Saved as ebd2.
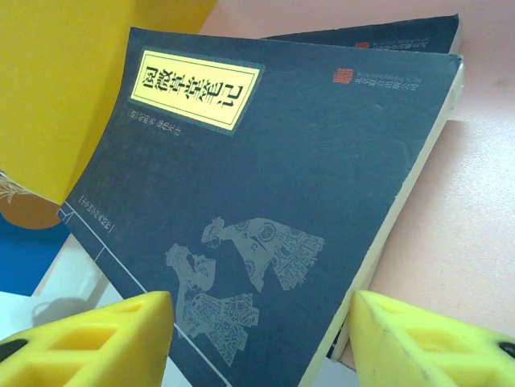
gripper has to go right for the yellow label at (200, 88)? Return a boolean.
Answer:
false
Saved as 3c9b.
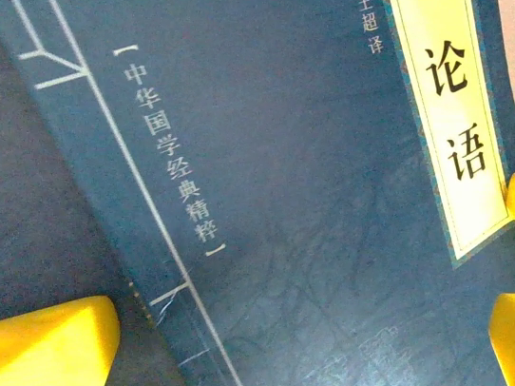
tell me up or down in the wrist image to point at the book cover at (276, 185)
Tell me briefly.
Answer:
Up.
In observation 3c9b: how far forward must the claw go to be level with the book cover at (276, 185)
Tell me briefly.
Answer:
Roughly 0.6 inches.
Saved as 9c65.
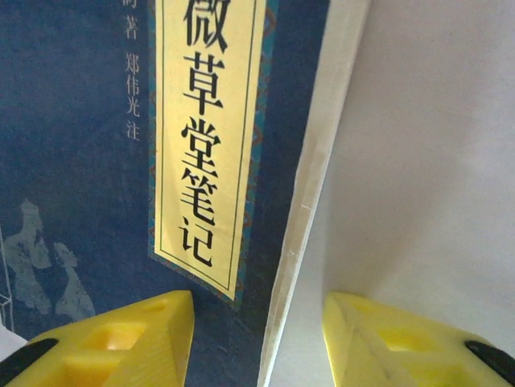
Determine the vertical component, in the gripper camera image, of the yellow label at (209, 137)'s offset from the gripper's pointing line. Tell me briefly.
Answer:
2.0 inches up in the wrist view.
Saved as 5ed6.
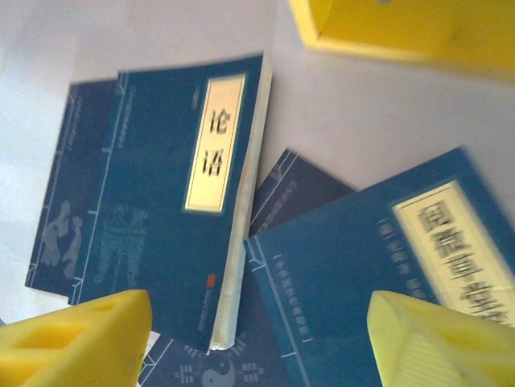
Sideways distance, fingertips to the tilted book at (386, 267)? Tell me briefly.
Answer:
For the tilted book at (386, 267): 2.6 inches right.
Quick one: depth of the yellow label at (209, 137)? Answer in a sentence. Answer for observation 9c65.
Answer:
I'd say 3.0 inches.
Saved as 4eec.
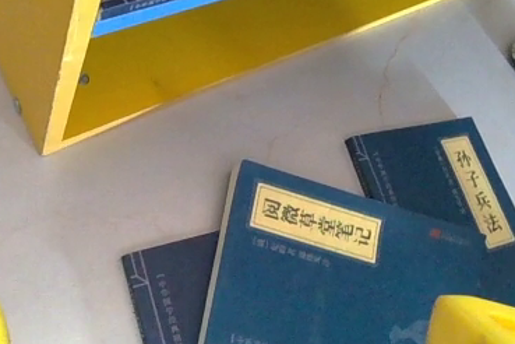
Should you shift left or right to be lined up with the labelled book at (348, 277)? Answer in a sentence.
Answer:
For the labelled book at (348, 277), it's right.
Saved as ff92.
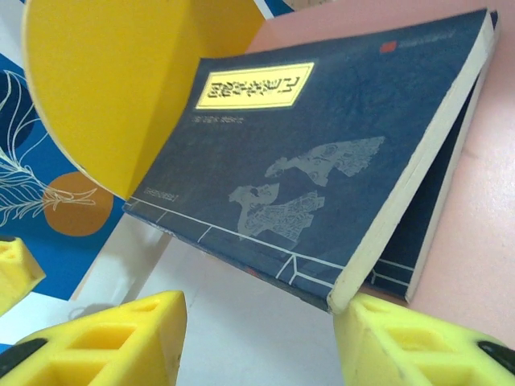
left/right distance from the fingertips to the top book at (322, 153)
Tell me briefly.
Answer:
From here, 0.9 inches right.
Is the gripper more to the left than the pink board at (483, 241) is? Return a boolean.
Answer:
true
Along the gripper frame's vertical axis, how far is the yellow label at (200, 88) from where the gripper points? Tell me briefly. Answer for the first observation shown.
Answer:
Estimate: 1.9 inches up.
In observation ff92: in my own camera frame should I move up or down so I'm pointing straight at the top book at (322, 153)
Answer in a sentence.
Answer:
It has to go up to point at the top book at (322, 153).
